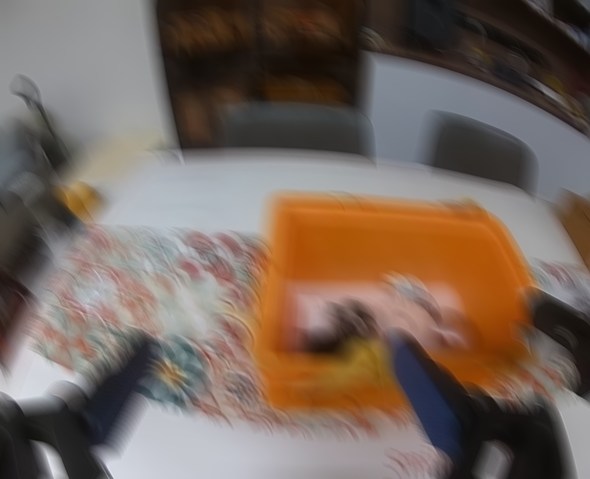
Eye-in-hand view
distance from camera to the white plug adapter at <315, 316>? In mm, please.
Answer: 323
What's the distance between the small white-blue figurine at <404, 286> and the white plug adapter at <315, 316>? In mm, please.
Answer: 132
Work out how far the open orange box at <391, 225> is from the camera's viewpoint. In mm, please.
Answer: 306
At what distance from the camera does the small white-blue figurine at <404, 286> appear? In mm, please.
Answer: 357
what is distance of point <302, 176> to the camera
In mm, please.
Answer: 611
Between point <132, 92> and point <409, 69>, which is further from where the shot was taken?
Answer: point <132, 92>
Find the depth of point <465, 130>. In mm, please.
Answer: 627
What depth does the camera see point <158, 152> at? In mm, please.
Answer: 1276
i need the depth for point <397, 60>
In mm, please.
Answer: 831
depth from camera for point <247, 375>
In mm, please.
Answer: 301
